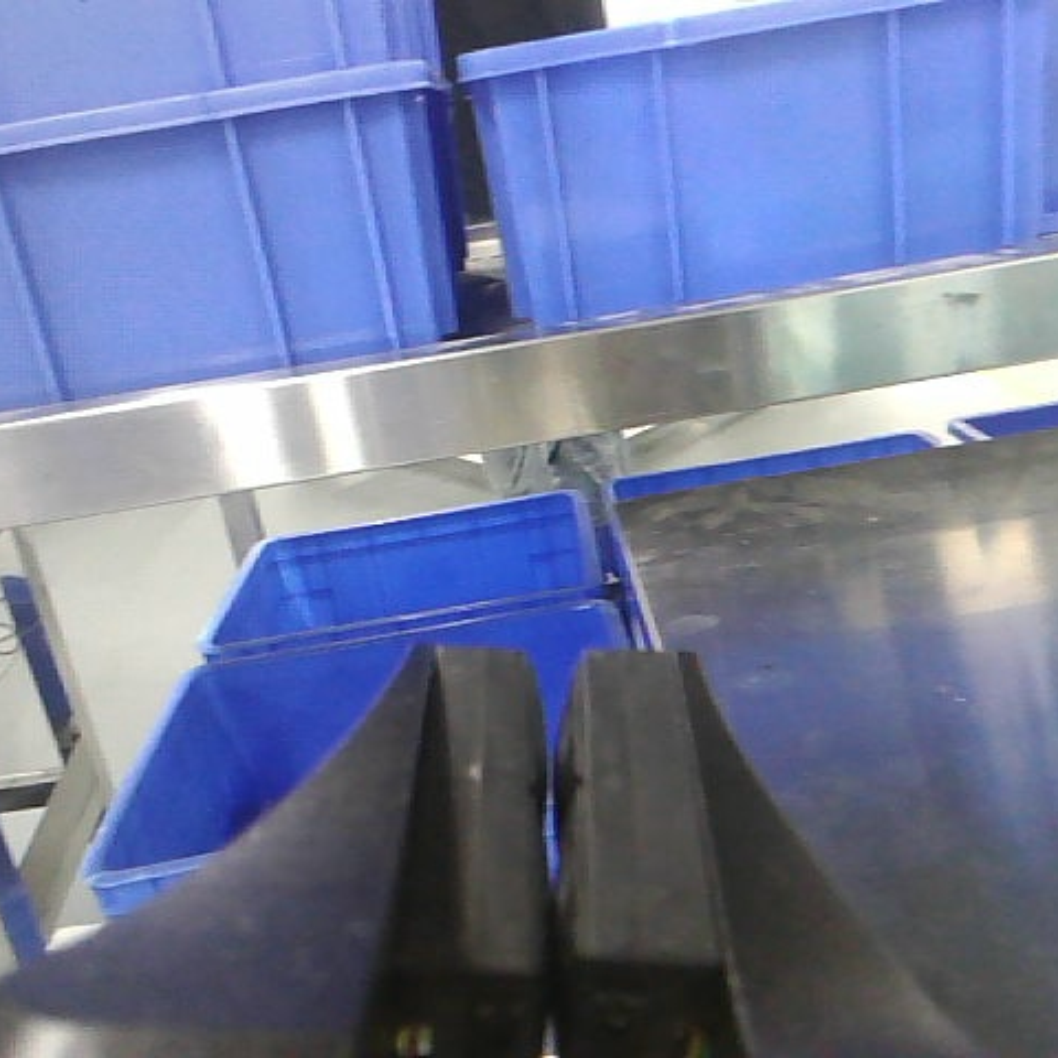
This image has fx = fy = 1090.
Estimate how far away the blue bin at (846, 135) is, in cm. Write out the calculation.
Actual span ≈ 32.2 cm
Edge pixels: (491, 192), (1040, 104)
Span in the image = √((1040 - 491)² + (192 - 104)²) = 556 px
Distance = focal length × actual span / span in the image = 1090 × 32.2 / 556 = 63.1 cm
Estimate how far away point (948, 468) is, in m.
0.613
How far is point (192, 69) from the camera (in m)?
0.594
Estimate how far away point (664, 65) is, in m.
0.618
